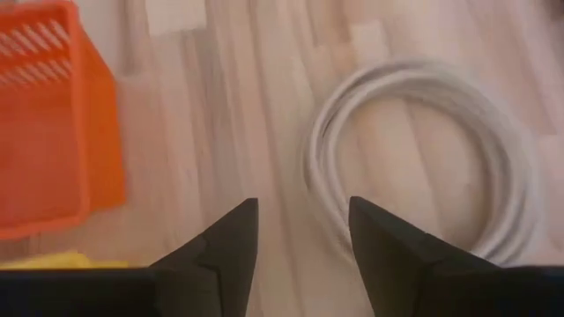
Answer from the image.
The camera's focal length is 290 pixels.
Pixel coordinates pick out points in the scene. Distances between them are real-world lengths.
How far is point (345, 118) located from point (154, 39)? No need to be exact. 143 millimetres
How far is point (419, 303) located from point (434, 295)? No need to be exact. 7 millimetres
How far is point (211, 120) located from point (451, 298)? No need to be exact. 164 millimetres
